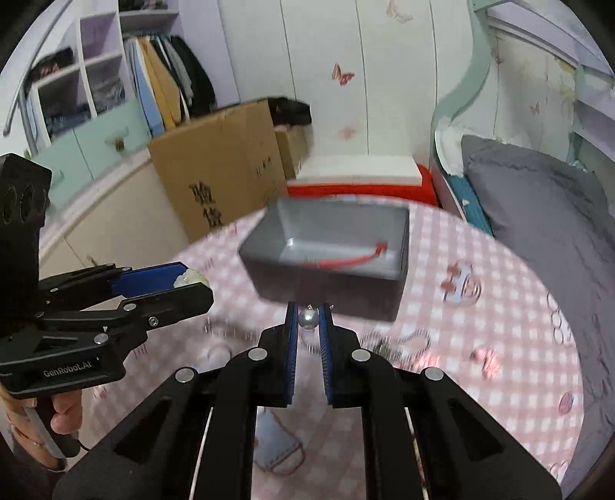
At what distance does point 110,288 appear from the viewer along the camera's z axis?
0.12 meters

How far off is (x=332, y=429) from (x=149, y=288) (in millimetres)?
168

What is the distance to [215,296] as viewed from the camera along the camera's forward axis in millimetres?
256

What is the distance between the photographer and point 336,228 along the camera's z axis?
0.867 feet

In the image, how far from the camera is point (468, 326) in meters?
0.18

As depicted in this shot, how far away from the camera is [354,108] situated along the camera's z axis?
3.710ft

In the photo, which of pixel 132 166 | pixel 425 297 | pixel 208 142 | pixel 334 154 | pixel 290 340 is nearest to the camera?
pixel 290 340

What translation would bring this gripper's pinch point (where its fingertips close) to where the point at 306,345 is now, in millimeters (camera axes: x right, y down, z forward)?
(-1, 47, 70)

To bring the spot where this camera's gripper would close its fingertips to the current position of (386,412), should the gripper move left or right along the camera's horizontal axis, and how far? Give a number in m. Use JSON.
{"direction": "right", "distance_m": 0.021}

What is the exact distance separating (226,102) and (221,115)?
70.6 centimetres

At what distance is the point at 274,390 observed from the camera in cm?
6.7

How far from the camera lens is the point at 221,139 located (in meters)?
0.68

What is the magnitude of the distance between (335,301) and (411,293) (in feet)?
0.27

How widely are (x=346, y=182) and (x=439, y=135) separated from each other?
591 mm

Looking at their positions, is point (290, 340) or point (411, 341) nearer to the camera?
point (290, 340)

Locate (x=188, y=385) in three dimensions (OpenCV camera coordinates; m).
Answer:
(-0.038, 0.043, 0.060)

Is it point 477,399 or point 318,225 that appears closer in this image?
point 477,399

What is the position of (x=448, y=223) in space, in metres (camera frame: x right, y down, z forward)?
(0.195, -0.037, 0.284)

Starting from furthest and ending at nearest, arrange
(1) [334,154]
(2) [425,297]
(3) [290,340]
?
(1) [334,154] > (2) [425,297] > (3) [290,340]

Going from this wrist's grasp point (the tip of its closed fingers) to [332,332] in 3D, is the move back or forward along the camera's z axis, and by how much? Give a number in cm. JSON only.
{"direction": "back", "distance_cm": 3.3}

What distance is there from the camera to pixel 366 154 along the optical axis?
1.30 metres

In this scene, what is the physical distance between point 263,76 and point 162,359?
4.664ft

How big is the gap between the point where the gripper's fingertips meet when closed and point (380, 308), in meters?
0.09

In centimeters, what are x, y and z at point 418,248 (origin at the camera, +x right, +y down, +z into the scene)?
(13.2, -0.2, 26.0)

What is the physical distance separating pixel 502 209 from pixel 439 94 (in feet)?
2.56

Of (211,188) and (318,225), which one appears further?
(211,188)

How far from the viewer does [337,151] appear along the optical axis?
133.8 cm
